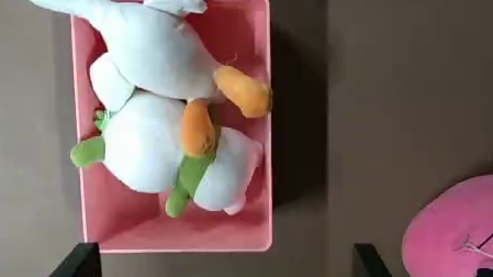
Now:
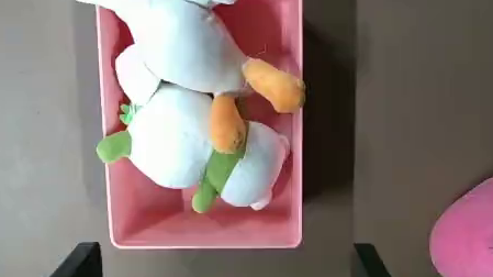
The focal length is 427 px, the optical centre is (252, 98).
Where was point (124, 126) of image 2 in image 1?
[98, 132]
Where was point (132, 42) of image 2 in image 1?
[106, 50]
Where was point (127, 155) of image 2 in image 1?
[102, 160]
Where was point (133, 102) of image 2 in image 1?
[107, 109]
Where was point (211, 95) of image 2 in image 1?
[184, 101]
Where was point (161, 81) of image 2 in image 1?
[135, 88]
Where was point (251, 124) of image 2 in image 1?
[223, 130]
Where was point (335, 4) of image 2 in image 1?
[307, 13]
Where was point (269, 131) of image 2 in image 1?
[241, 136]
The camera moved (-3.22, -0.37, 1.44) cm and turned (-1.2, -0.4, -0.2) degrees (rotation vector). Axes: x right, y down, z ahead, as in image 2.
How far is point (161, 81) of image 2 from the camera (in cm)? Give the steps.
Match in image 1: (135, 88)
Lens distortion: small
Without the rotation = (135, 88) rotated by (1.2, 0.4, 0.2) degrees = (138, 79)
Shift in x = 138 - 161 = -23 px
Pixels from centre = 138 - 252 = -114 px
Depth = (focal length * move right - pixels from centre * move ahead) / shift = (427 * (-3.22) - (-114) * 1.44) / (-23) = (-1374.94 - (-164.16)) / (-23) = -1210.78 / (-23) = 52.6 cm
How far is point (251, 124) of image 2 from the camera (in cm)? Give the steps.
Match in image 1: (223, 130)
Lens distortion: small
Without the rotation = (223, 130) rotated by (1.2, 0.4, 0.2) degrees = (226, 121)
Shift in x = 226 - 251 = -25 px
Pixels from centre = 226 - 252 = -26 px
Depth = (focal length * move right - pixels from centre * move ahead) / shift = (427 * (-3.22) - (-26) * 1.44) / (-25) = (-1374.94 - (-37.44)) / (-25) = -1337.5 / (-25) = 53.5 cm
